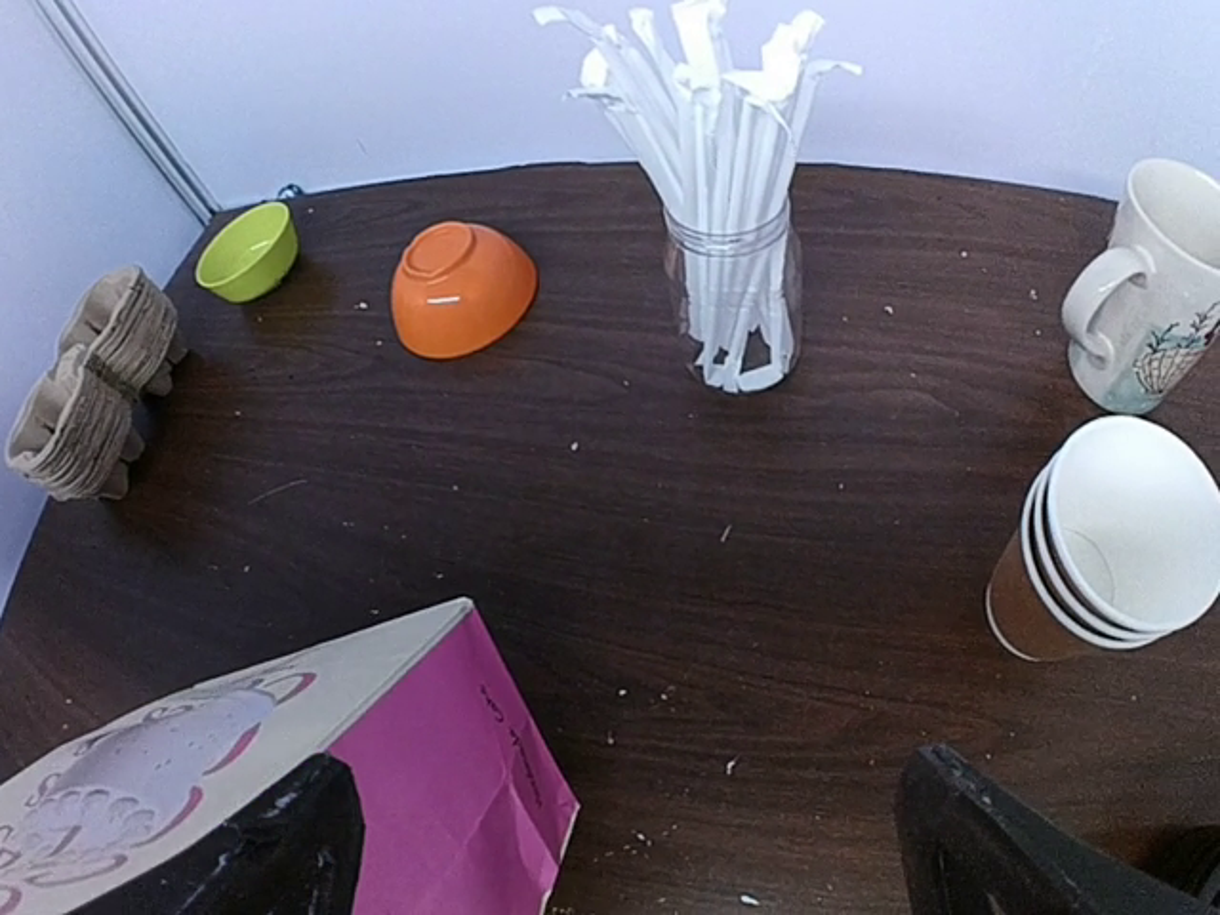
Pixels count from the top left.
Where would the cream mug be in the camera's coordinate system (x right, y up, z backward)? Give x, y, z in inches. -> [10.7, 2.9, -10.1]
